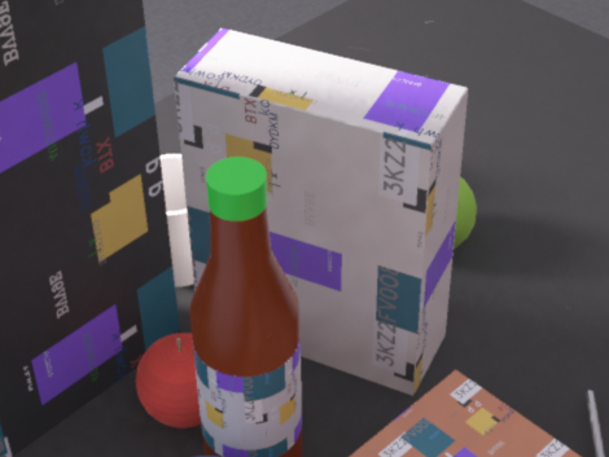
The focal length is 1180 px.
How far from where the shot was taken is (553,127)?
99.2 cm

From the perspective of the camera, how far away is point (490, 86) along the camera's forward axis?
103.8cm

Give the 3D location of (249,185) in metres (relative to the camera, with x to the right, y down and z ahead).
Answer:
(-0.027, -0.021, 0.576)

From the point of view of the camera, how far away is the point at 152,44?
263.5 cm

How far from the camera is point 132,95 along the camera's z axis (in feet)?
2.189

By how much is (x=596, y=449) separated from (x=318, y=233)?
0.215 meters

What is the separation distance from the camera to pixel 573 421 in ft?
2.493

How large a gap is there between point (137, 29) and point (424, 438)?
0.279m

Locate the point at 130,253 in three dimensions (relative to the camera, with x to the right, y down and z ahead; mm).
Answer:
(-109, 15, 732)

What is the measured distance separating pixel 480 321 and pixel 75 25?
1.202ft

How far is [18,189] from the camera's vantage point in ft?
2.083

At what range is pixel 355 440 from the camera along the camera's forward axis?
749 mm

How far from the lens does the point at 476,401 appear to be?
68.7cm
